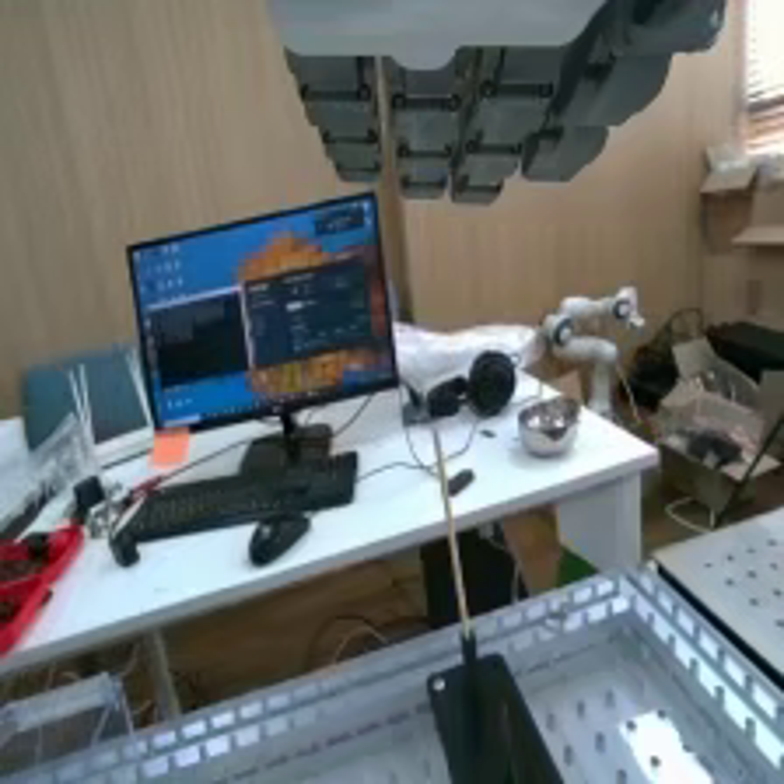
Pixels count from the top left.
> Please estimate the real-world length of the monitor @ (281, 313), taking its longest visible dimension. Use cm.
Roughly 54.9 centimetres at its longest.
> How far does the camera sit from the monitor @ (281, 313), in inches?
Approximately 41.4 inches.
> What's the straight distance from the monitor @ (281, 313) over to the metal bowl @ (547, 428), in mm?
approx 585 millimetres
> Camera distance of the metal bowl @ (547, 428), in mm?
The depth is 864 millimetres.
